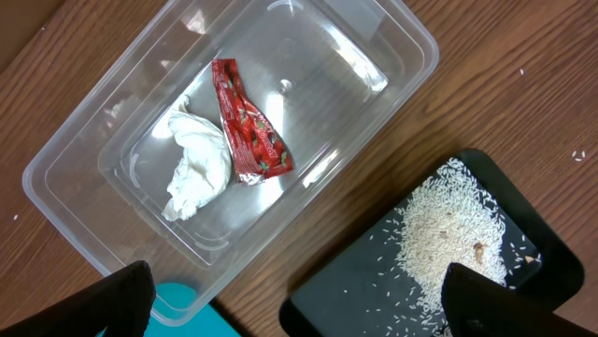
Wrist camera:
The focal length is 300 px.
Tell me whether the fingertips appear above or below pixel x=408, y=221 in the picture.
Below
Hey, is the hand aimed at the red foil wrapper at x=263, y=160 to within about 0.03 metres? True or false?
False
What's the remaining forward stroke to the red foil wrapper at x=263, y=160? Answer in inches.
8.5 inches
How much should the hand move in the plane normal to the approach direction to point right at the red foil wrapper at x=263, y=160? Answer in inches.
Left by 1.4 inches, down by 2.1 inches
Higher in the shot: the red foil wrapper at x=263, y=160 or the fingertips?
The red foil wrapper at x=263, y=160
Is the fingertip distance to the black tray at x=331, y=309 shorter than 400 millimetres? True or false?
True
